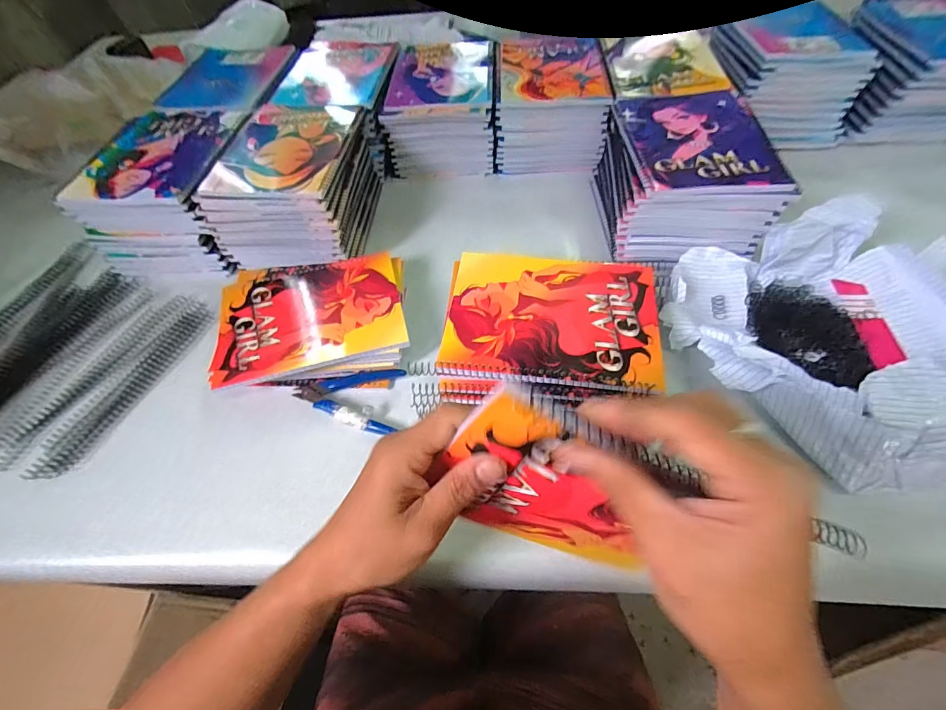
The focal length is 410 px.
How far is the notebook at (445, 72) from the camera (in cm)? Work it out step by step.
Edges: (389, 82), (493, 76)
Actual span ~ 15.3 cm
Span in pixels = sqrt((493 - 389)**2 + (82 - 76)**2) = 104 px
Distance = focal length * actual span / span in pixels = 410 * 15.3 / 104 = 60.3 cm
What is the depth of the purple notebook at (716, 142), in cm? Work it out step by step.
Edges: (614, 106), (797, 190)
Actual span ~ 23.1 cm
Span in pixels = sqrt((797 - 614)**2 + (190 - 106)**2) = 201 px
Distance = focal length * actual span / span in pixels = 410 * 23.1 / 201 = 47.1 cm
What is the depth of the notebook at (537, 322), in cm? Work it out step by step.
Edges: (447, 304), (659, 329)
Actual span ~ 20.3 cm
Span in pixels = sqrt((659 - 447)**2 + (329 - 304)**2) = 213 px
Distance = focal length * actual span / span in pixels = 410 * 20.3 / 213 = 39.1 cm
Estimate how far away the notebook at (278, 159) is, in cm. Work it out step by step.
Edges: (197, 197), (360, 112)
Actual span ~ 22.9 cm
Span in pixels = sqrt((360 - 197)**2 + (197 - 112)**2) = 184 px
Distance = focal length * actual span / span in pixels = 410 * 22.9 / 184 = 51.0 cm
